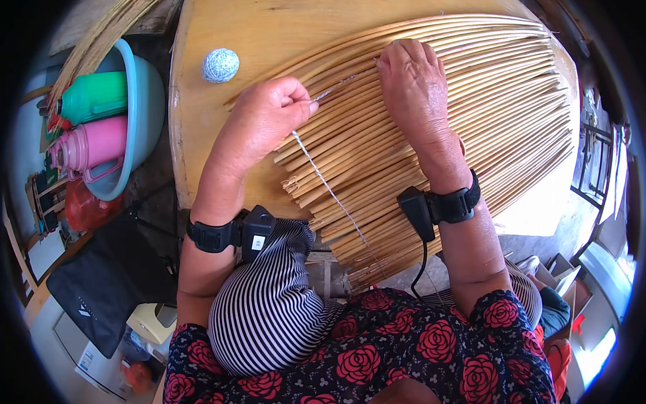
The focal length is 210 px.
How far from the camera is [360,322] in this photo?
0.252 meters

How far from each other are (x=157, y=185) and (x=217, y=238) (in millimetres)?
594

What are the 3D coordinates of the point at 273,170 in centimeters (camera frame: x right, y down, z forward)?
(-6.9, -4.4, 28.1)

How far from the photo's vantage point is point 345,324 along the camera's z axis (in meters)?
0.255

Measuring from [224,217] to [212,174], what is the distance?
0.049 metres

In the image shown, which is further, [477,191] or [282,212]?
[282,212]

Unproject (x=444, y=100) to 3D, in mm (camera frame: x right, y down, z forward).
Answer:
(132, -112, 182)

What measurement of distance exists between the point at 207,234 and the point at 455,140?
28.6cm

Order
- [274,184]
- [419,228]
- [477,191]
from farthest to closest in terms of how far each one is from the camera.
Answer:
[274,184], [419,228], [477,191]

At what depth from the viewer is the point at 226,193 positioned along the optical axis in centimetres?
17.9

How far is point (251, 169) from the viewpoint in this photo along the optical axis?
285 mm

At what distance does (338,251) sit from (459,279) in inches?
7.19

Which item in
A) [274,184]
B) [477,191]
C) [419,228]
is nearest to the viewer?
[477,191]

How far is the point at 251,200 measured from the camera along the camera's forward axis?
11.77 inches

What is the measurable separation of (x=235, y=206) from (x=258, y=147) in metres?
0.072

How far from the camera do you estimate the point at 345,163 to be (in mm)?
256

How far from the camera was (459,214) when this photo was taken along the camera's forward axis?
0.197 metres

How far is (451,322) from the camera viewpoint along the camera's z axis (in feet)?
0.531

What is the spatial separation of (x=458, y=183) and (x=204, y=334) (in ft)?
1.035

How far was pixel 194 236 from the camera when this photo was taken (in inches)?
7.44

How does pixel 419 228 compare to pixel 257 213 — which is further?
pixel 419 228

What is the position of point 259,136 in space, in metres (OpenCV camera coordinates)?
(-0.055, -0.057, 0.170)
